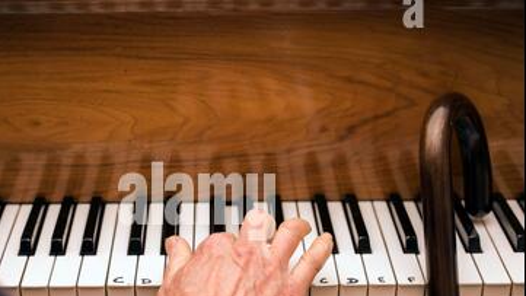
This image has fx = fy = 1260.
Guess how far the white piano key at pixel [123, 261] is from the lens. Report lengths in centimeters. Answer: 108.4
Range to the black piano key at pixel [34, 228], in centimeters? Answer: 112.8
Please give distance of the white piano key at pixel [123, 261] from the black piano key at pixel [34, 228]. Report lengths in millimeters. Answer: 97
